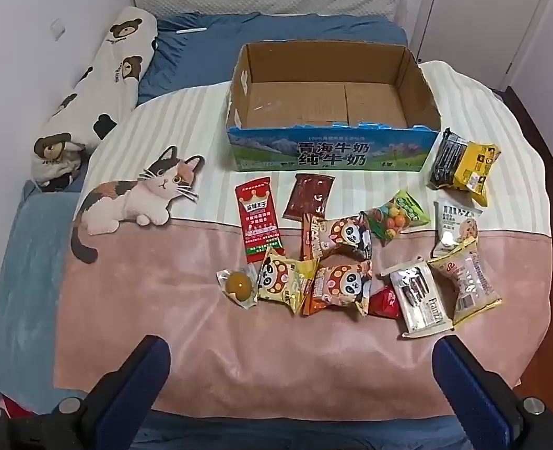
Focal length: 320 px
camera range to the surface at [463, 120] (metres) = 0.576
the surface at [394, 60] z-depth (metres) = 0.539
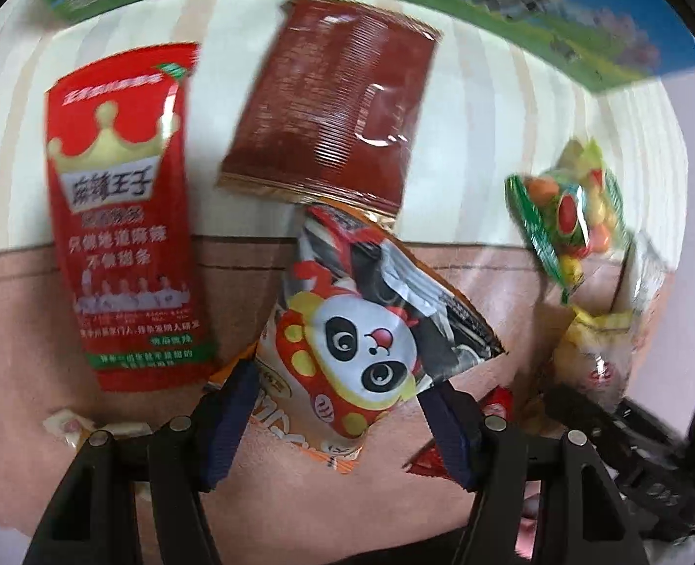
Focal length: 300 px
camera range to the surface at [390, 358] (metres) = 0.082
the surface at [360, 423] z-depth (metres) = 0.088
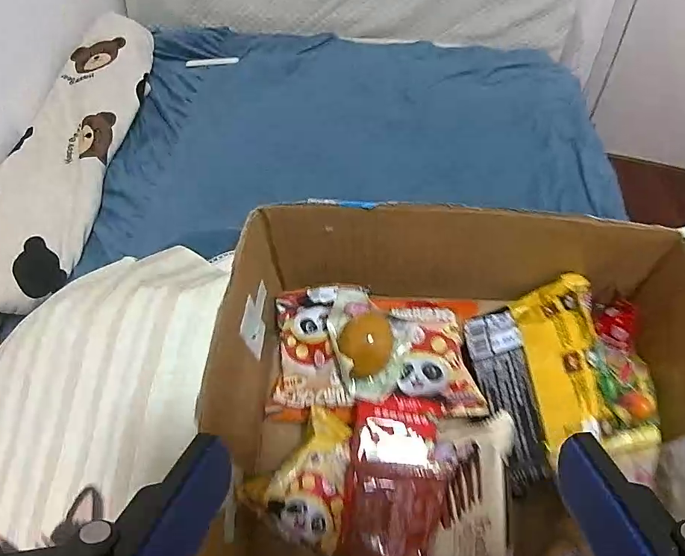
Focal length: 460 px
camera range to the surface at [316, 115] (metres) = 1.238
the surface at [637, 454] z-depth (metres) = 0.235
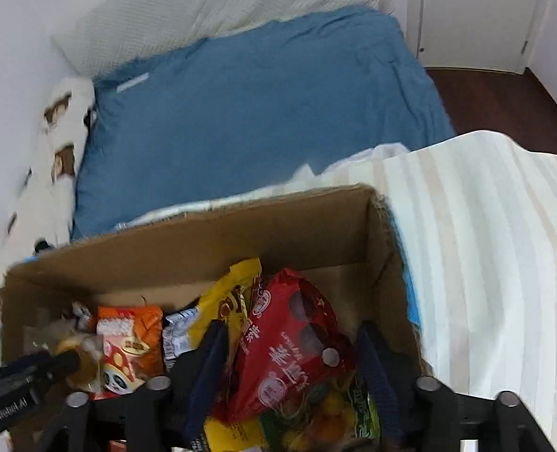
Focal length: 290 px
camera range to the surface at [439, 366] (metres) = 0.174
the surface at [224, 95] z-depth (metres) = 0.898
